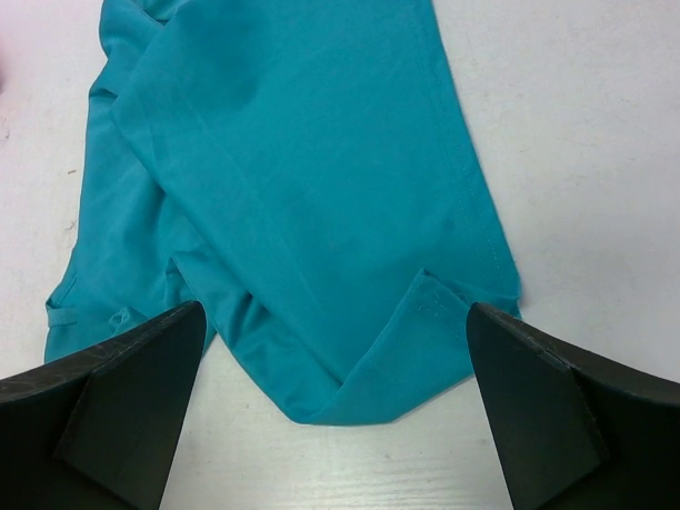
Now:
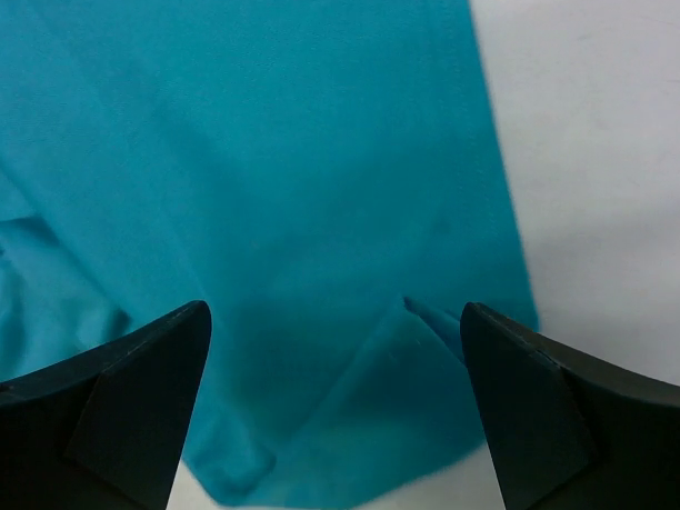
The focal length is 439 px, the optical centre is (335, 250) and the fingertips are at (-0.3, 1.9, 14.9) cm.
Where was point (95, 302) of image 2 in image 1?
[228, 292]
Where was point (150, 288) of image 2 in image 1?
[268, 276]
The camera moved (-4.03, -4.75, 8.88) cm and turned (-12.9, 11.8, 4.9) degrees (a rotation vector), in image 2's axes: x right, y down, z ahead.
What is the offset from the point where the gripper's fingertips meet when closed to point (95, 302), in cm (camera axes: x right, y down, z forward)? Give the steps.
Same point in image 1: (228, 292)
Lens distortion: small
Without the rotation = (228, 292) rotated by (12.9, -11.8, -4.9) degrees = (125, 206)
Parallax in y = 206 - 302 = -96 px
Pixels from centre = 206 - 250 = -44 px
Depth = (focal length * move down - pixels from centre * move ahead) / parallax = (439 * (-4.75) - (-44) * 8.88) / (-96) = (-2085.25 - (-390.72)) / (-96) = -1694.53 / (-96) = 17.7 cm
Right of the camera = (x - centre x) * depth / focal length = (95 - 335) * 17.7 / 439 = -9.7 cm
Down from the camera = (y - centre y) * depth / focal length = (302 - 250) * 17.7 / 439 = 2.1 cm
Offset = (right, down, depth) - fingertips = (-9.7, 2.1, 17.7) - (-0.3, 1.9, 14.9) = (-9.4, 0.2, 2.8) cm
If I closed now, would that point be between the fingertips? no
